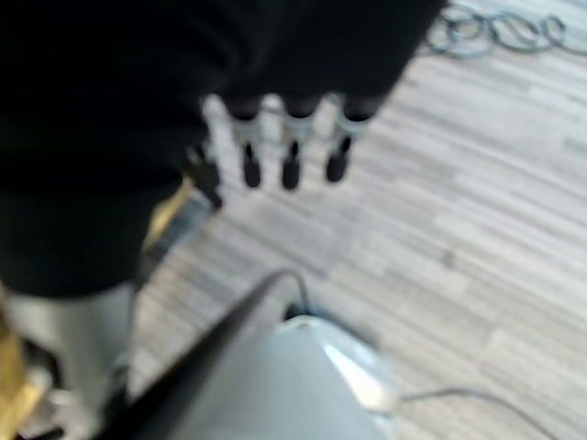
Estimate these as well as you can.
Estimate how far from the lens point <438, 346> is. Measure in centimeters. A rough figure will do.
54 centimeters

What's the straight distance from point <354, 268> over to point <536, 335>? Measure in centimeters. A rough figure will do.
35 centimeters

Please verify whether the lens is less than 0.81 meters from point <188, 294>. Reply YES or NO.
YES

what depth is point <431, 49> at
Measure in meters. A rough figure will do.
0.76 meters

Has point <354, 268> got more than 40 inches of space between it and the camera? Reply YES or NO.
NO

